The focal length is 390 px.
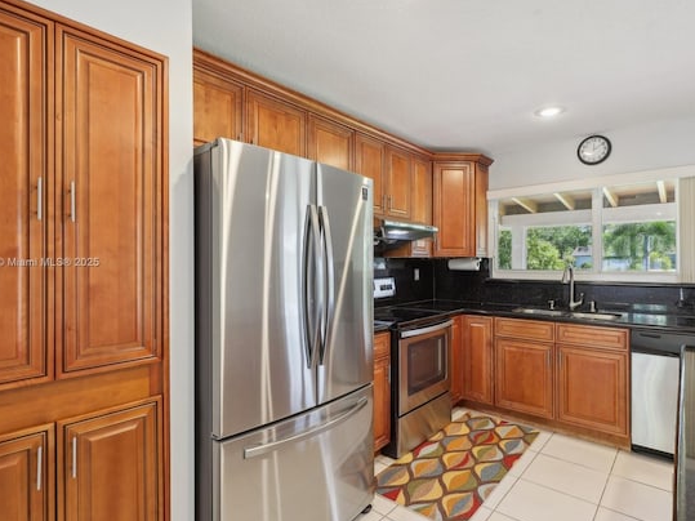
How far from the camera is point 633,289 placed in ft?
10.5

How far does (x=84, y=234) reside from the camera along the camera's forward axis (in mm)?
1251

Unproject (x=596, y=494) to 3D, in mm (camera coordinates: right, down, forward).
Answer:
(1423, 1339, 2230)

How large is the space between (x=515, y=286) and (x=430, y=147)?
1.56 m

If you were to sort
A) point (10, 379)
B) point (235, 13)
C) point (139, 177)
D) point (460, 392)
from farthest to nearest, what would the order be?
point (460, 392) > point (235, 13) > point (139, 177) > point (10, 379)

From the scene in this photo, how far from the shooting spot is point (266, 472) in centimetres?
159

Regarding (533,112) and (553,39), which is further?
(533,112)

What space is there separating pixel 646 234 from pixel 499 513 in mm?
2544

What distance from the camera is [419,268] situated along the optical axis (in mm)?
4056

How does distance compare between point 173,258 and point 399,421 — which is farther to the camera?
point 399,421

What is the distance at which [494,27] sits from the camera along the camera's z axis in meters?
1.80

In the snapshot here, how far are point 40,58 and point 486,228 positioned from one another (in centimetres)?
356

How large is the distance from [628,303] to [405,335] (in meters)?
2.00

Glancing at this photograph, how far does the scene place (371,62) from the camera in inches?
83.0

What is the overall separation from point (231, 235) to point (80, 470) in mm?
907

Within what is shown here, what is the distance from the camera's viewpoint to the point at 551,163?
3.57 meters

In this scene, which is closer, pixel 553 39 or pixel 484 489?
pixel 553 39

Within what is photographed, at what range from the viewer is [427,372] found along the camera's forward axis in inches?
115

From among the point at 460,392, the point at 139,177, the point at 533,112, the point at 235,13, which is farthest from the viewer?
the point at 460,392

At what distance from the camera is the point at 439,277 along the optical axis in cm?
423

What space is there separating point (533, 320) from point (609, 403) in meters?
0.74

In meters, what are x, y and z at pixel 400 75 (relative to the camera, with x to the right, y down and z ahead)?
(0.30, -1.06, 2.26)

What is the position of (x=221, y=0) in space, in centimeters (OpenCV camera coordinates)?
(-53, -108, 164)
